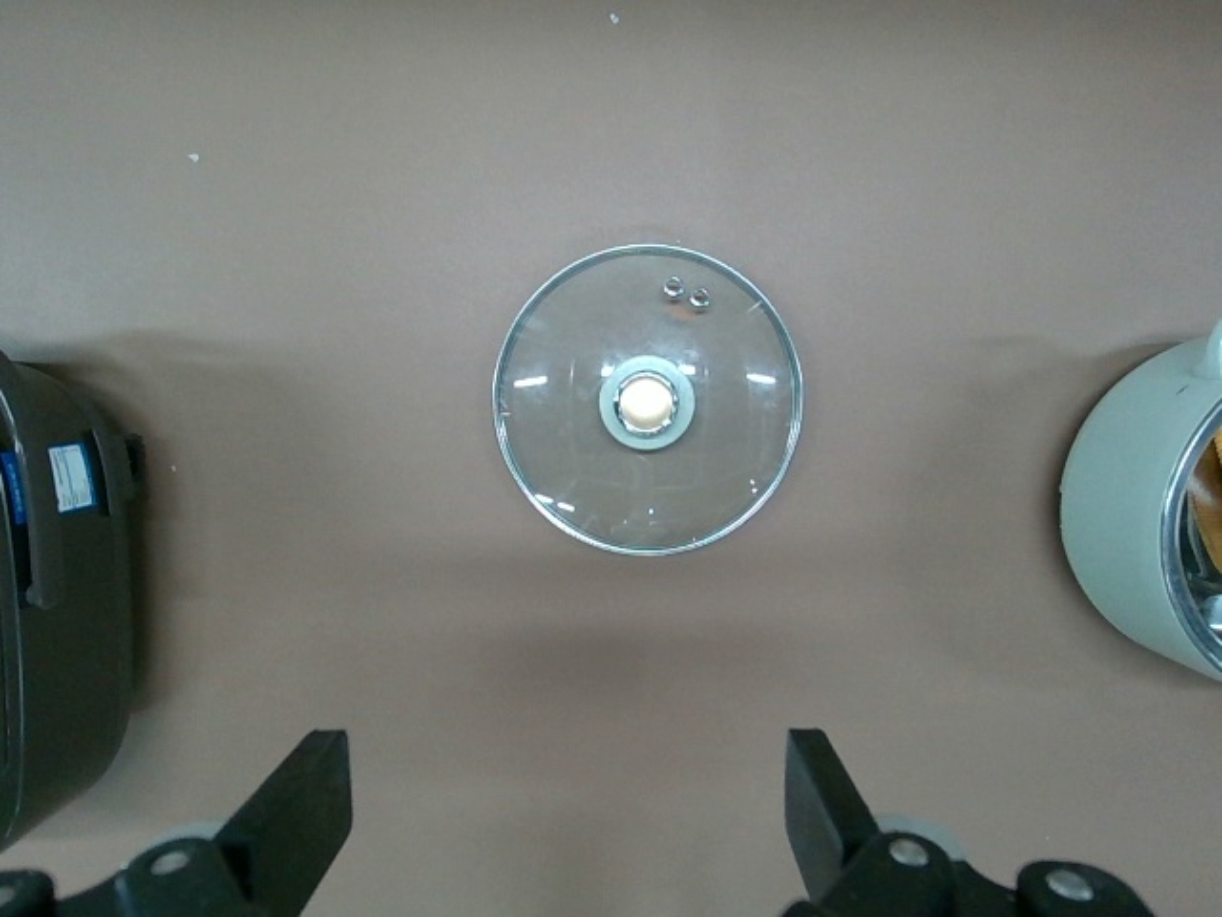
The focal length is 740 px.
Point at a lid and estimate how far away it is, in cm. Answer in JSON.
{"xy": [646, 383], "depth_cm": 55.9}
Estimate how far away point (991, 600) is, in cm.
58.5
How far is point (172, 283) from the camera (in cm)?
58.3
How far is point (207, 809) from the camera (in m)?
0.628
